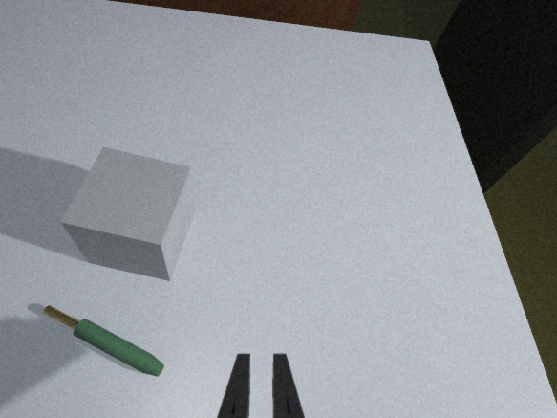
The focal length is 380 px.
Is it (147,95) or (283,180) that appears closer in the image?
(283,180)

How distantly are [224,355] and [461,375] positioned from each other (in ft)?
0.379

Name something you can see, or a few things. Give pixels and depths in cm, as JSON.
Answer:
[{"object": "plug", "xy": [109, 342], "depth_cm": 16.2}, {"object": "block", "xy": [132, 213], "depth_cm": 15.9}]

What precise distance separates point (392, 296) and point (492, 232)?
83 millimetres

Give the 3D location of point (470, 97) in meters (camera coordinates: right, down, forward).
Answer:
(0.652, -0.380, 1.302)

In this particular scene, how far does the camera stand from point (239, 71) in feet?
0.905

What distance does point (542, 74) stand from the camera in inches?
39.57

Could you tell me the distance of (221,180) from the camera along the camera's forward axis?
22.4 cm

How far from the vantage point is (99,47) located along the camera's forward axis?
10.54 inches

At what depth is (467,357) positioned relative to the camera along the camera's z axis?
0.623 feet

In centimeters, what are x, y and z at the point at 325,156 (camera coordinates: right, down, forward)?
(3.0, -3.4, 24.5)

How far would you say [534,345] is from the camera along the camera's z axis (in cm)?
19.8

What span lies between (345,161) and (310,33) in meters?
0.131

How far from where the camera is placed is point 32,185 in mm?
204

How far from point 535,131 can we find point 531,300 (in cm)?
58.6

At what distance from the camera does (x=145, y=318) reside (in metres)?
0.177

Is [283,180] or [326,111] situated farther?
[326,111]
